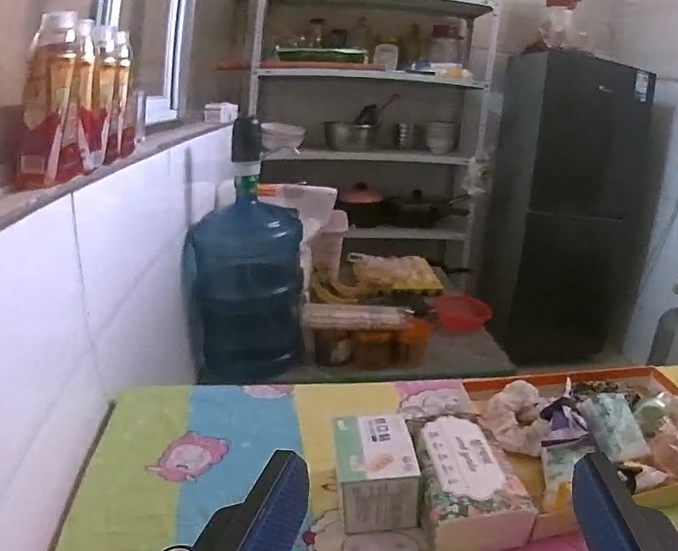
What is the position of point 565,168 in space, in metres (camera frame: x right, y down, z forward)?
(0.955, -0.486, 1.975)

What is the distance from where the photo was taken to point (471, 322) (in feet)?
4.71

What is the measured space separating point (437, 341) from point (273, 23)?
1727 millimetres

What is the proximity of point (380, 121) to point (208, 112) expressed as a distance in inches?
42.30

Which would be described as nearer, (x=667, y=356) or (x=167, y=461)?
(x=167, y=461)

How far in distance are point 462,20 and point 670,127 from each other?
1.15m

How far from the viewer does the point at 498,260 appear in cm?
233.6

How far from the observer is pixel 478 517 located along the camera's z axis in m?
0.34

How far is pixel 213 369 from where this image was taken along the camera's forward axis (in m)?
1.22

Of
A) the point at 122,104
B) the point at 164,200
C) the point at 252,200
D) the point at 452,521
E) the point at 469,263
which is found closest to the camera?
the point at 452,521

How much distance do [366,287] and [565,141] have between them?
43.06 inches

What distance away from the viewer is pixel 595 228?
2085mm

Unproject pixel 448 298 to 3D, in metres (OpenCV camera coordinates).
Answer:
(0.347, 0.073, 1.573)

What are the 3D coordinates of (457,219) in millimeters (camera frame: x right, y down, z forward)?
(546, -267, 2284)

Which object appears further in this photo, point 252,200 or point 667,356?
point 667,356

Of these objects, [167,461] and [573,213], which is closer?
[167,461]

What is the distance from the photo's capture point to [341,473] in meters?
0.39

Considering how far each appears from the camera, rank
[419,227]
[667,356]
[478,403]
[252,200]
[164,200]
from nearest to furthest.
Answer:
[478,403], [164,200], [252,200], [667,356], [419,227]

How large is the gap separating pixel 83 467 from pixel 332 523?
0.30 m

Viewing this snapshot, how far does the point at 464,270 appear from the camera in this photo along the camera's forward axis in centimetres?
230.8

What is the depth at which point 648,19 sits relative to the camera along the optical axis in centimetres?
204.0

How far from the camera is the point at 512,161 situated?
2.19m

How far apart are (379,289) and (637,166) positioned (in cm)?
137.7
